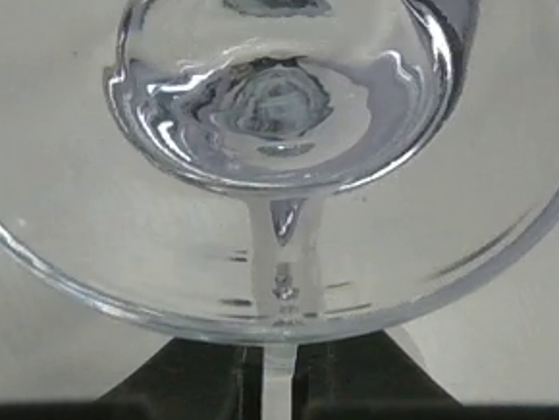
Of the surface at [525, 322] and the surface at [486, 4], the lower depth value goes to the surface at [486, 4].
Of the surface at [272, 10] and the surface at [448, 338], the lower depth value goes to the surface at [272, 10].
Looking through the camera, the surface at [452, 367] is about thirty-five centimetres away.
